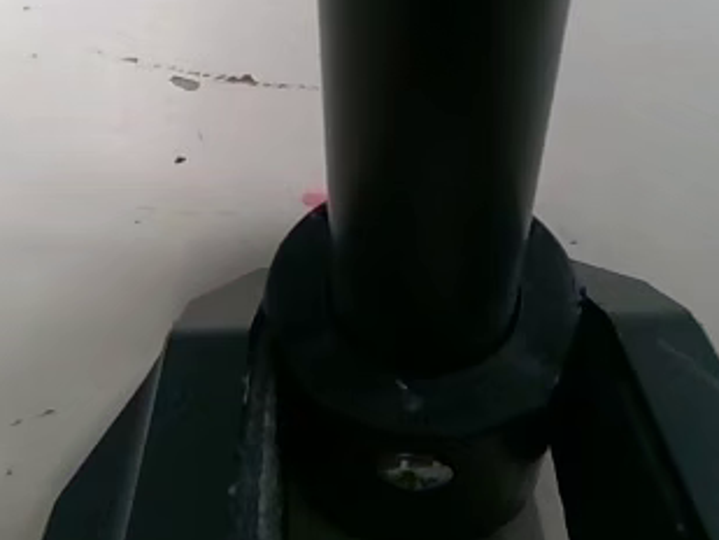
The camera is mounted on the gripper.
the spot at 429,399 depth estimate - 75 millimeters
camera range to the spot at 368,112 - 62 millimeters
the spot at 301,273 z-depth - 82 millimeters
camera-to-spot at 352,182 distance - 68 millimeters
